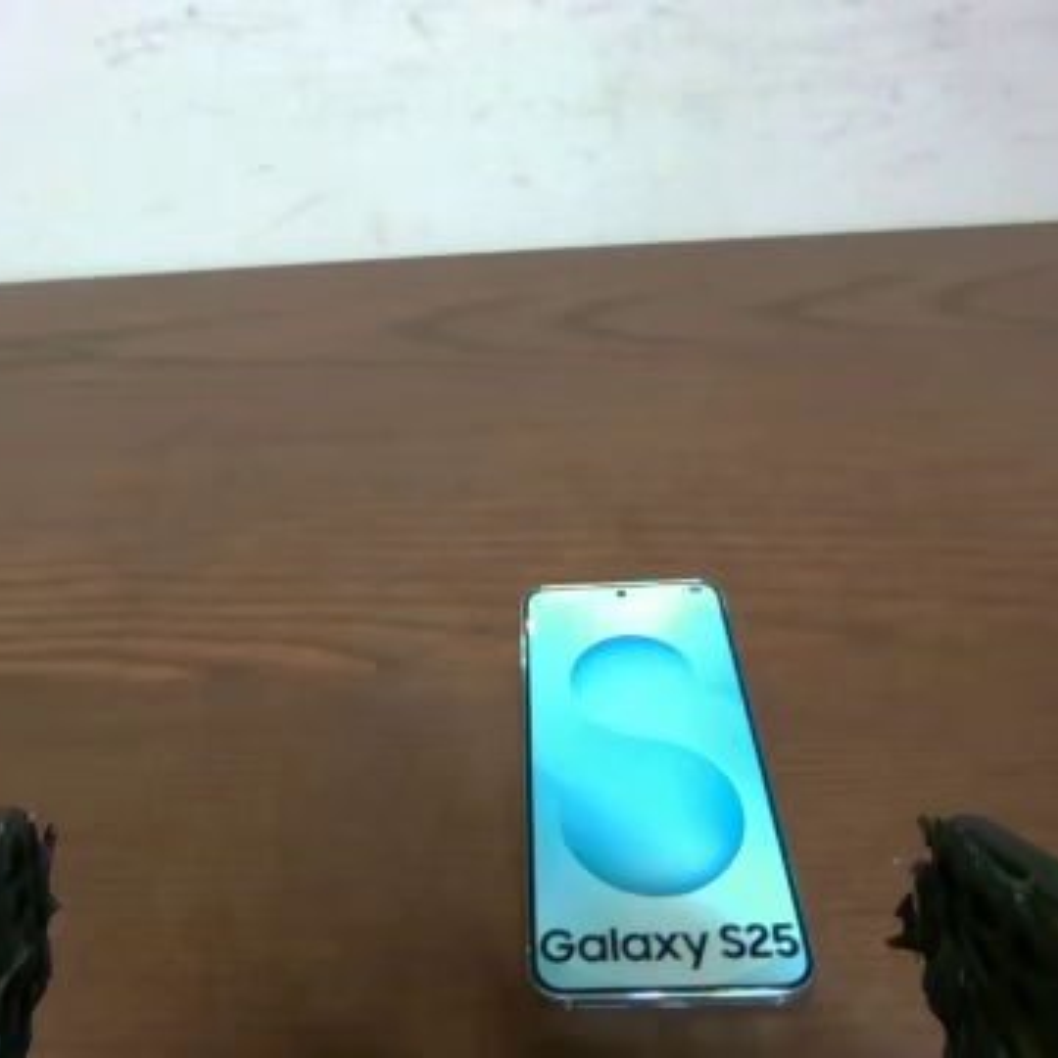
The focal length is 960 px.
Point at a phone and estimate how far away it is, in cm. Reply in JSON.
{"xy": [662, 880], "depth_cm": 24.9}
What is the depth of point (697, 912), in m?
0.241
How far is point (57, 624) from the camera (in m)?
0.353
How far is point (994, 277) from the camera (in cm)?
53.6
